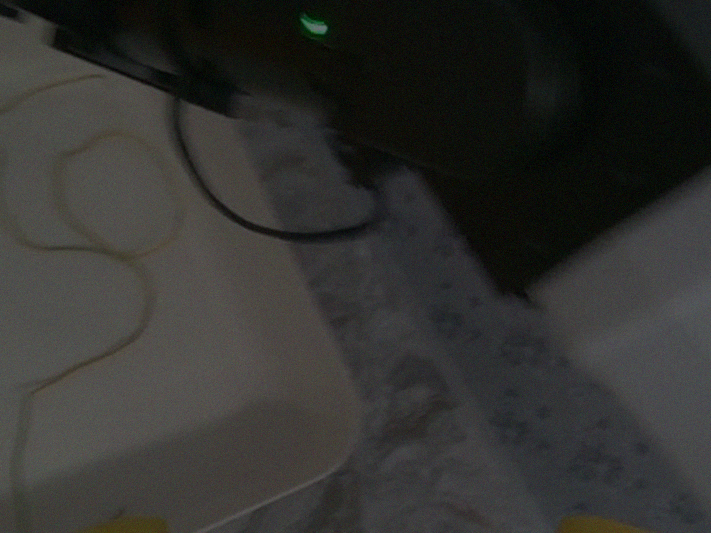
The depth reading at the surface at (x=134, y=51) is 222 mm.
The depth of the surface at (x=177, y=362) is 434 mm.
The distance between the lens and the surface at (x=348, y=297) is 547 mm.
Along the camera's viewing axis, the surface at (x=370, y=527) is 452 mm out.
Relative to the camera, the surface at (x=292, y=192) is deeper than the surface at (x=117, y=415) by 180 mm.
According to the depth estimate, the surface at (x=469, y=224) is 142 mm from the camera.
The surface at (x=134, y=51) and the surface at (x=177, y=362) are 255 mm apart.
